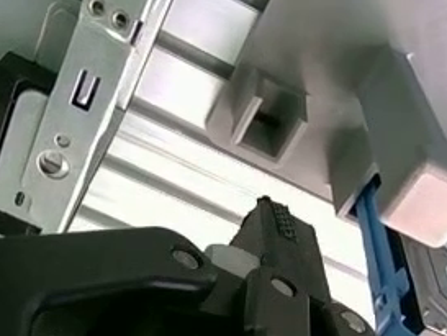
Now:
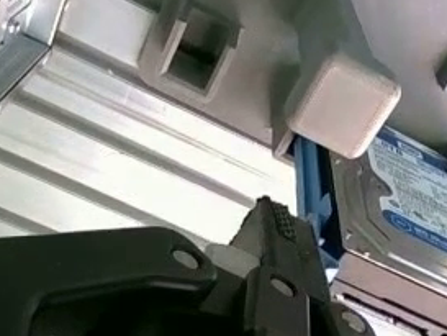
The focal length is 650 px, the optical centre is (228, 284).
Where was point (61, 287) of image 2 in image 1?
on the gripper
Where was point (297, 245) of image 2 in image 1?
on the gripper
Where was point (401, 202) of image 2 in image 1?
out of view
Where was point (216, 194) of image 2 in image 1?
hidden
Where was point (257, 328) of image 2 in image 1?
on the gripper
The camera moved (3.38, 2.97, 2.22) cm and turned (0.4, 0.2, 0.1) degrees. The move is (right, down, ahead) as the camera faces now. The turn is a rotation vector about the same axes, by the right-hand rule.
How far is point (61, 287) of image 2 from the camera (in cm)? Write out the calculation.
Same point in image 1: it moves with the camera, so can't triangulate
Depth: about 9.2 cm
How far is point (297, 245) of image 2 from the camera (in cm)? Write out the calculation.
Same point in image 1: it moves with the camera, so can't triangulate
Depth: about 14.1 cm
